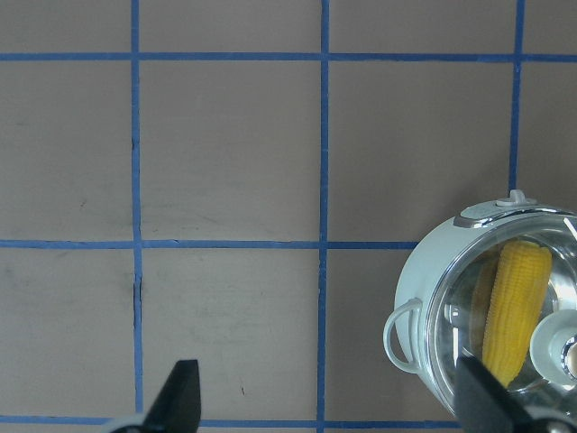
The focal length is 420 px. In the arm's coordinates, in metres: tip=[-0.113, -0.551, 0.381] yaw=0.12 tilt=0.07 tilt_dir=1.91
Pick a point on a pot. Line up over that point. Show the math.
Pot: pixel (435, 319)
Where the gripper would land: (305, 250)
Error right in the picture ≈ 0.126 m
Error up in the picture ≈ -0.053 m
Picture right, in the arm's axes = (cos(yaw), sin(yaw)) = (cos(0.12), sin(0.12)) = (0.993, 0.120)
Picture up, in the arm's axes = (-sin(yaw), cos(yaw)) = (-0.120, 0.993)
Move = error right × picture right + error up × picture up = 0.126 × (0.993, 0.120) + (-0.053) × (-0.120, 0.993) = (0.131, -0.038) m
Goal = tip + move = (-0.113, -0.551) + (0.131, -0.038) = (0.018, -0.589) m
Length of the move = √(0.131² + (-0.038)²) = 0.136 m
Lined up before the move (within 0.02 m)? 0.136 ≥ 0.02, so no
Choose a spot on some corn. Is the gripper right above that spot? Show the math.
Corn: pixel (526, 262)
Where the gripper would land: (305, 250)
Error right in the picture ≈ 0.233 m
Error up in the picture ≈ -0.003 m
Picture right, in the arm's axes = (cos(yaw), sin(yaw)) = (cos(0.12), sin(0.12)) = (0.993, 0.120)
Picture up, in the arm's axes = (-sin(yaw), cos(yaw)) = (-0.120, 0.993)
Move = error right × picture right + error up × picture up = 0.233 × (0.993, 0.120) + (-0.003) × (-0.120, 0.993) = (0.232, 0.025) m
Goal = tip + move = (-0.113, -0.551) + (0.232, 0.025) = (0.119, -0.526) m
Length of the move = √(0.232² + 0.025²) = 0.233 m
Lined up (within 0.02 m)? 0.233 ≥ 0.02, so no
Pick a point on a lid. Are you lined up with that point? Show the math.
Lid: pixel (509, 286)
Where the gripper would land: (305, 250)
Error right in the picture ≈ 0.220 m
Error up in the picture ≈ -0.031 m
Picture right, in the arm's axes = (cos(yaw), sin(yaw)) = (cos(0.12), sin(0.12)) = (0.993, 0.120)
Picture up, in the arm's axes = (-sin(yaw), cos(yaw)) = (-0.120, 0.993)
Move = error right × picture right + error up × picture up = 0.220 × (0.993, 0.120) + (-0.031) × (-0.120, 0.993) = (0.222, -0.004) m
Goal = tip + move = (-0.113, -0.551) + (0.222, -0.004) = (0.109, -0.555) m
Length of the move = √(0.222² + (-0.004)²) = 0.222 m
Lined up (within 0.02 m)? 0.222 ≥ 0.02, so no
